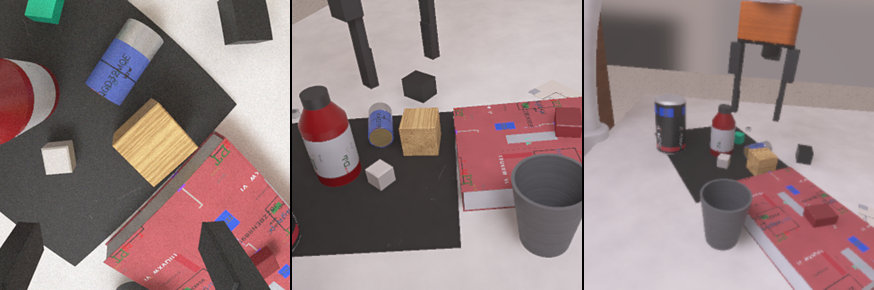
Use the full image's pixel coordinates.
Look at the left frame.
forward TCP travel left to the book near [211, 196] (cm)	10
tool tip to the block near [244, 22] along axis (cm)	10
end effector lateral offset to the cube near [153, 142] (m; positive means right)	0.02
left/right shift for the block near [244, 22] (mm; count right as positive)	99
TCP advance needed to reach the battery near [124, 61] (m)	0.09
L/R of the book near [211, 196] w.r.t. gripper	right
